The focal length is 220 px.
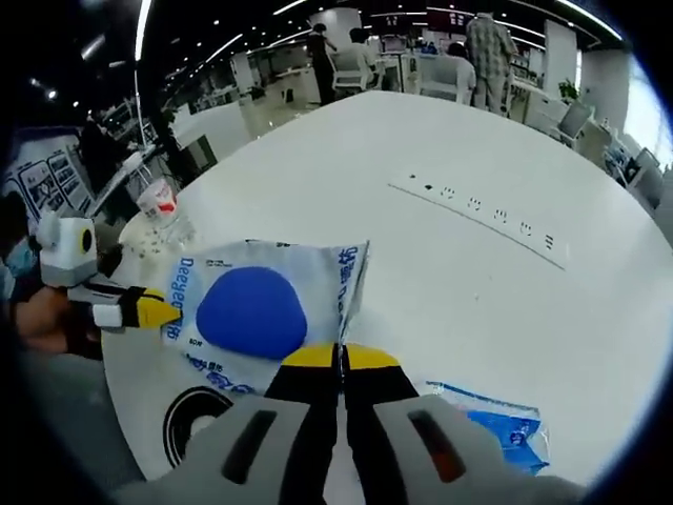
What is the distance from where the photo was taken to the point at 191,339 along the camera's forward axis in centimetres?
17.2

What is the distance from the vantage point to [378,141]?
0.407 m

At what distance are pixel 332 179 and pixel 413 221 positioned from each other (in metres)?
0.149

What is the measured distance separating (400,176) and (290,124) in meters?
0.429

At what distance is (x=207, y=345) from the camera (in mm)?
169

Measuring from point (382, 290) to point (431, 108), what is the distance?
2.011ft

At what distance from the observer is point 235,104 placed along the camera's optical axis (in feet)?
4.619

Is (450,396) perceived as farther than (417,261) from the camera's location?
No

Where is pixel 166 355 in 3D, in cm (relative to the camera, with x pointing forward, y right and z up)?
(18.4, -20.8, -12.7)

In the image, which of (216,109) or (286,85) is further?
(286,85)

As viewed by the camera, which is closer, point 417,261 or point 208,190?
point 417,261

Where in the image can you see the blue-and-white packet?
(262, 306)

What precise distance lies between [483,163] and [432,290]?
28.5 cm

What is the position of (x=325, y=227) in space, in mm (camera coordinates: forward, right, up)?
(271, -18, 26)

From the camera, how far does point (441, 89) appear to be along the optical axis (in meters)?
1.553

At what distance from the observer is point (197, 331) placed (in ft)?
0.572

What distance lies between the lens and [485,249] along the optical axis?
0.697 ft

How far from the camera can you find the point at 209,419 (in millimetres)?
138
